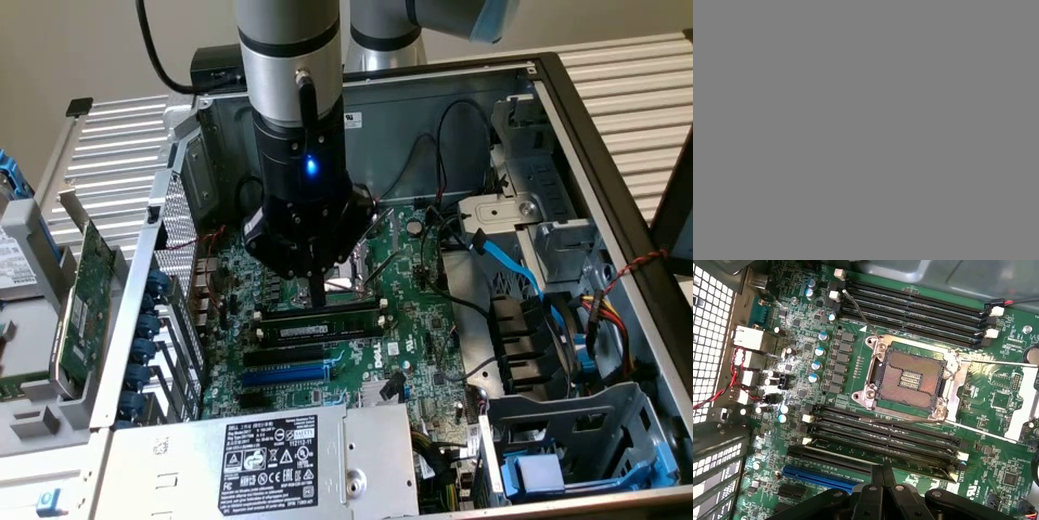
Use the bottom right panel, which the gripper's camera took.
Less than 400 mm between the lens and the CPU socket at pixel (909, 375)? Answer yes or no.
Yes
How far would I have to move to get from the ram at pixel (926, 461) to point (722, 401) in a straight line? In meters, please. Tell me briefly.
Taking depth into account, the ram at pixel (926, 461) and point (722, 401) are 0.200 m apart.
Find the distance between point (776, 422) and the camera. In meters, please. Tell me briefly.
Measured from the camera, point (776, 422) is 0.215 m away.
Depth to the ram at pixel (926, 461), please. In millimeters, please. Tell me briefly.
The ram at pixel (926, 461) sits 212 mm from the camera.
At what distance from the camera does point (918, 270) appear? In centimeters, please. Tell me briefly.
Seen from the camera, point (918, 270) lies at a depth of 18.9 cm.
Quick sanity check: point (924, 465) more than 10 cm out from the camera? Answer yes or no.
Yes
